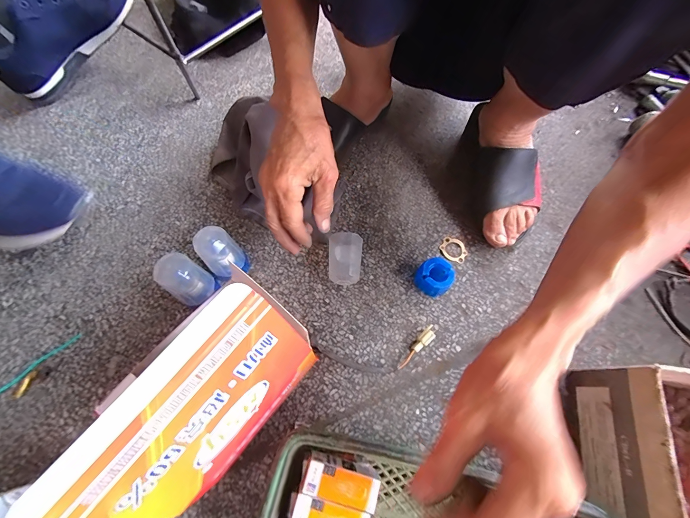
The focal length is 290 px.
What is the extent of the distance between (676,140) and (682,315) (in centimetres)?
34.0

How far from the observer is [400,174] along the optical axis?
18.54 inches

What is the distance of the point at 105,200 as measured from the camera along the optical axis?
1.440ft

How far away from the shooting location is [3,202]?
34.7cm

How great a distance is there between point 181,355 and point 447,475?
0.549 feet

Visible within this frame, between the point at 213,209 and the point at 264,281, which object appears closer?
the point at 264,281

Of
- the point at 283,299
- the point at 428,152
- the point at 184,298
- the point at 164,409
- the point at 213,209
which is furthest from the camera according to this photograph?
the point at 428,152

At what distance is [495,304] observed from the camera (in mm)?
387

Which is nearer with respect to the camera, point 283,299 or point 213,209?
point 283,299

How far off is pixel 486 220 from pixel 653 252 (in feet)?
0.670

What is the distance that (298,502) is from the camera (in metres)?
0.248

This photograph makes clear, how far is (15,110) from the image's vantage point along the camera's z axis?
0.516 m

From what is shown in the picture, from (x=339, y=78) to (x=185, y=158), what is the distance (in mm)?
337

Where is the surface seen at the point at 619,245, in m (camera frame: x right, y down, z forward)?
(0.195, -0.009, 0.208)

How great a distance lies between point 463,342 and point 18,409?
51.3 centimetres

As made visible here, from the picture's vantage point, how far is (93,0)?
479 mm

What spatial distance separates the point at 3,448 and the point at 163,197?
332mm

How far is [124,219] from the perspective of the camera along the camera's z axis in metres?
0.425

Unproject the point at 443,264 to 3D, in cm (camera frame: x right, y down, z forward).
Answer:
(12.8, 0.7, 38.0)

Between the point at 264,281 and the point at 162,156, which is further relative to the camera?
the point at 162,156

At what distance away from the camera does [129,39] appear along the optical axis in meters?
0.600

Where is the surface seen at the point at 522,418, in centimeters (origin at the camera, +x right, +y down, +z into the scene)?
(10.0, 9.0, 16.6)

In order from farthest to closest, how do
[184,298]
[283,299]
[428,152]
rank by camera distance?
[428,152], [283,299], [184,298]
